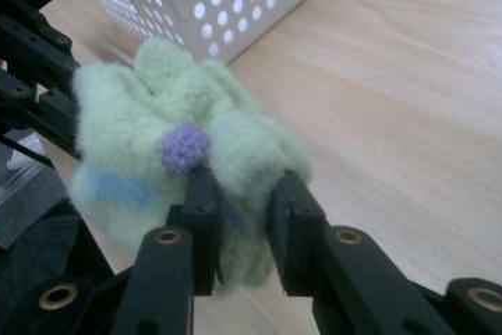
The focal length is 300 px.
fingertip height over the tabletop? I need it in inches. 2.3
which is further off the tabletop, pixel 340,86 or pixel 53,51 pixel 53,51
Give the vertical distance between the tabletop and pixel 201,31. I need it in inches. 1.6
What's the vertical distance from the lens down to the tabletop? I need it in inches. 6.1
